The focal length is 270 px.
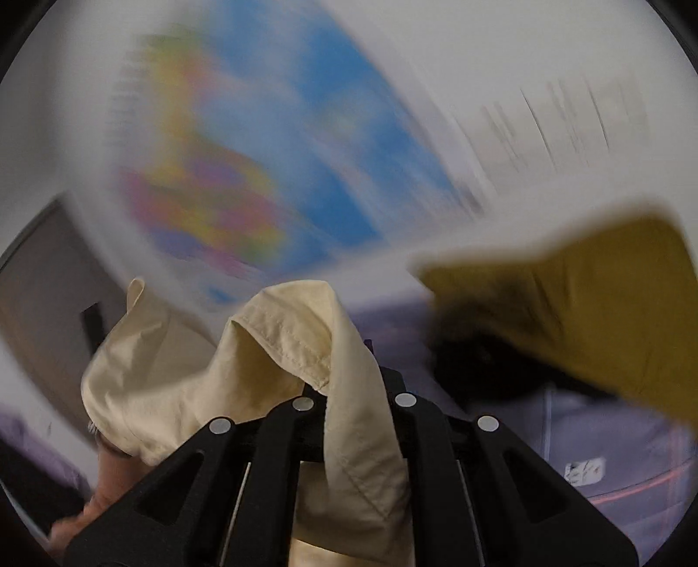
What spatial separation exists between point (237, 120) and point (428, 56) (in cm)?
29.8

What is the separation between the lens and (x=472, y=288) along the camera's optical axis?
316 millimetres

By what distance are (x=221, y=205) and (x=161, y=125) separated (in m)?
0.244

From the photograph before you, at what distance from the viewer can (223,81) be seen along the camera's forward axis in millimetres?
298

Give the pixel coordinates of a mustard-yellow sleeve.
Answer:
[602,314]

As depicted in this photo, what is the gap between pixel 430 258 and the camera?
0.402m

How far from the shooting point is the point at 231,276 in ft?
2.175

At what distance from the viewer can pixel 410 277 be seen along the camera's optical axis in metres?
0.442

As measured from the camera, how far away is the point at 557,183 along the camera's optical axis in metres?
0.249

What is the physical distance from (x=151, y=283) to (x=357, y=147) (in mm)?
1223

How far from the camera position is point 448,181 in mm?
313

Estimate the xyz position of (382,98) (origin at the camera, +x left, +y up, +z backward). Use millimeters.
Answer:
(-38, 218, -265)

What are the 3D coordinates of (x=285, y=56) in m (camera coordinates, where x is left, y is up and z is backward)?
(0.086, 0.298, -0.253)

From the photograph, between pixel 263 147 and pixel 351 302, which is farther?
pixel 351 302

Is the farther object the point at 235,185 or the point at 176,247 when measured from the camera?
the point at 176,247

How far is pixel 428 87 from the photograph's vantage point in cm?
23.9

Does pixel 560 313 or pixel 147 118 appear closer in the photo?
pixel 560 313

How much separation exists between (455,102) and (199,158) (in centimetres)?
45.4
